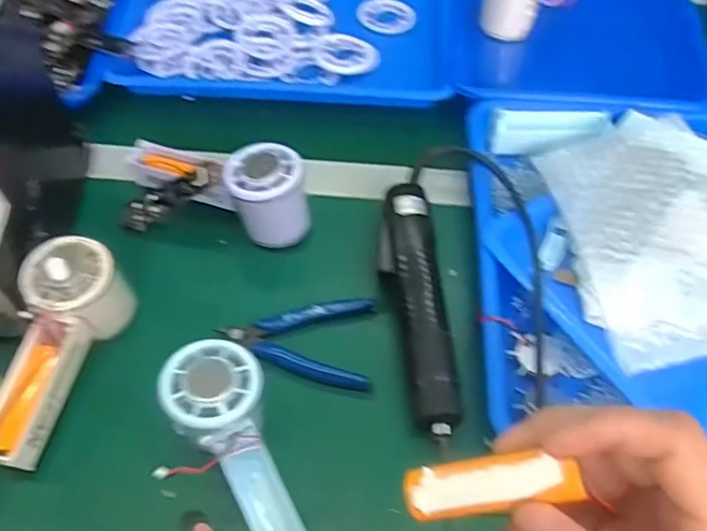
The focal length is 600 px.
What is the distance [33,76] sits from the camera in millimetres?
461

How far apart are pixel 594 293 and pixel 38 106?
1.391ft

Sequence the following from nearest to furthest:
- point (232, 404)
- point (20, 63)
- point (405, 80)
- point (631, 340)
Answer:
point (232, 404) < point (631, 340) < point (20, 63) < point (405, 80)

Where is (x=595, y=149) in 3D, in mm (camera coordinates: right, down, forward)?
(197, -91, 493)

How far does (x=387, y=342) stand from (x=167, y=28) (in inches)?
16.03

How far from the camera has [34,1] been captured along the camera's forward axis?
65.1 cm

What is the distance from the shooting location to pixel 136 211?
0.501 meters

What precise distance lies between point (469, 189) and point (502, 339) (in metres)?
0.147

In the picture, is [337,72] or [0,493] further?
[337,72]

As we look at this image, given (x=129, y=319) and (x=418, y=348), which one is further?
(x=129, y=319)

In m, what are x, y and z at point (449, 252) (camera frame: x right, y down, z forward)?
(0.080, -0.009, 0.492)

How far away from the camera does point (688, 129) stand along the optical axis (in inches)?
19.21

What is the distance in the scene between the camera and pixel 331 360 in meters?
0.447

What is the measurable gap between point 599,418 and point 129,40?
582 millimetres

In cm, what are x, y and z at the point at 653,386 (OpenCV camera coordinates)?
(20.1, 8.1, 38.3)

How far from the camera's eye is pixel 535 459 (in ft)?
0.725

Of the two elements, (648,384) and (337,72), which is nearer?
(648,384)

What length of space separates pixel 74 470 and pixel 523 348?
315 mm

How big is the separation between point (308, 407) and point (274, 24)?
1.362 feet

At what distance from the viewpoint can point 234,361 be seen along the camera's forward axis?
36.8cm

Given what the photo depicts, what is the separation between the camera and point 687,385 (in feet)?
1.275

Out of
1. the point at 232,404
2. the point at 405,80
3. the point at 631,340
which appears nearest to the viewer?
the point at 232,404

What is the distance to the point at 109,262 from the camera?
0.416 m
